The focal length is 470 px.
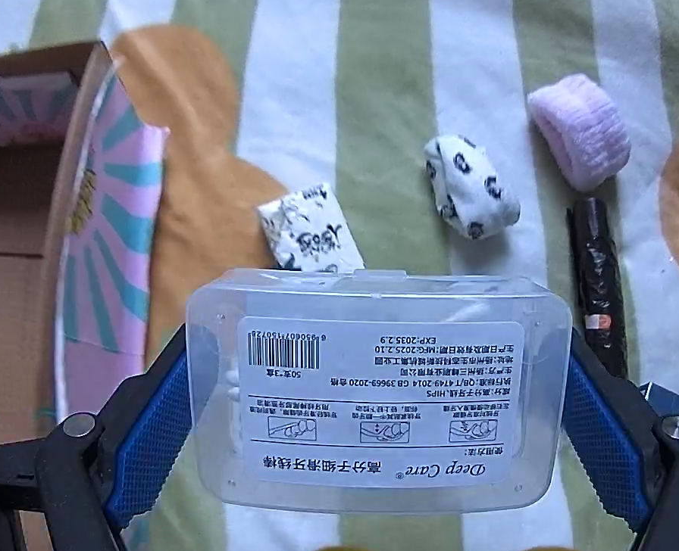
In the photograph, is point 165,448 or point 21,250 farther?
point 21,250

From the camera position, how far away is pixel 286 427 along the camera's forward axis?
0.089m

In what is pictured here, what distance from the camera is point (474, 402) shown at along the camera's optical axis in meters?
0.085

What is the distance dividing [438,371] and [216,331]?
44mm

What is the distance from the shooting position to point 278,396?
8.9cm

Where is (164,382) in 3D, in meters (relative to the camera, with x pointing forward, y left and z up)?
(0.092, 0.037, -0.023)

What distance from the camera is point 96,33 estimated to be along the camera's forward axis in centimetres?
27.9

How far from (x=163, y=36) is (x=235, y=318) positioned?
0.281m

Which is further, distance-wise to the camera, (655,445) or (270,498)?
(270,498)

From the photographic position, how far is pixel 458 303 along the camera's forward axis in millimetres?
85

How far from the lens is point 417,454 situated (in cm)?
8.6

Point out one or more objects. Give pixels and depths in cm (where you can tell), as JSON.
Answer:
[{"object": "white spotted sock", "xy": [471, 188]}, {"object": "black roll", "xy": [596, 267]}, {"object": "pink fluffy roll", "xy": [581, 131]}, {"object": "tissue pack", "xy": [310, 233]}, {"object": "white label", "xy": [380, 388], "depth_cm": 8.6}]

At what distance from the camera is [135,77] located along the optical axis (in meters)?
0.282

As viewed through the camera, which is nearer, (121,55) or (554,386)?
(554,386)

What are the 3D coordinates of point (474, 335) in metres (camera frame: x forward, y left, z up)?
(0.085, -0.025, -0.012)

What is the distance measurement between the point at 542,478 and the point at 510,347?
1.27 inches

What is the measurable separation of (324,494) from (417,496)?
0.74 inches

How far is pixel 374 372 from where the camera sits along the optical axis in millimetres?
86
